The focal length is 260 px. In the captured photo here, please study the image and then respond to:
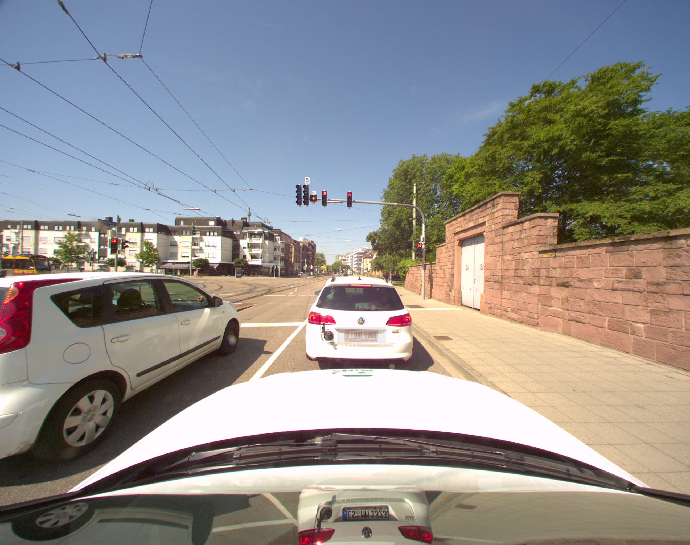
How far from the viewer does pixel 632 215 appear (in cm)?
1034

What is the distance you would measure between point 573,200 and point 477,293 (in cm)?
707

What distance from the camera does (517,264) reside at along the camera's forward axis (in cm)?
719

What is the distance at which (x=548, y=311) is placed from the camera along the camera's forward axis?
6.07m

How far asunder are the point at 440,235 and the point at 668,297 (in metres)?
17.2

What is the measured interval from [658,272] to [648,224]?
368 inches

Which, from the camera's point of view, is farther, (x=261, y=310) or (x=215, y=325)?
(x=261, y=310)

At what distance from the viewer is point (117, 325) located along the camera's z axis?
2.54 m

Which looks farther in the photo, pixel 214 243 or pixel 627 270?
pixel 214 243

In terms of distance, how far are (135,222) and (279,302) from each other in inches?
2724

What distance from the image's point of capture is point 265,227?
253ft

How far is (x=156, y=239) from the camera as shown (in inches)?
2441

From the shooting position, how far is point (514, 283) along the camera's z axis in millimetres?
7301

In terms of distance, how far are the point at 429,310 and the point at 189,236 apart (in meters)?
70.5

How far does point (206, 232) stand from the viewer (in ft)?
215

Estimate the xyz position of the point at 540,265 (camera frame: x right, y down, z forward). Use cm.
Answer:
(470, -13, 637)

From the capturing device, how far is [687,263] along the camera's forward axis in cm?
359

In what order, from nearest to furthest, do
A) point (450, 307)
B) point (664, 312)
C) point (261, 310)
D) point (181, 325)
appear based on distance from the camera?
1. point (181, 325)
2. point (664, 312)
3. point (261, 310)
4. point (450, 307)

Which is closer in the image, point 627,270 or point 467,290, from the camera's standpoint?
point 627,270

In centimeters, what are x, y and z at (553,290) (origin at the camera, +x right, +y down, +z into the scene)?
(471, 46, 597)

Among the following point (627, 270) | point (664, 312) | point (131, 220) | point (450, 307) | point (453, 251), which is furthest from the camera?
point (131, 220)

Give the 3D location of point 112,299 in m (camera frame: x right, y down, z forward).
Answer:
(-2.42, 0.29, 2.63)

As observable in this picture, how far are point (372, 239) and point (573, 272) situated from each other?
2257 cm
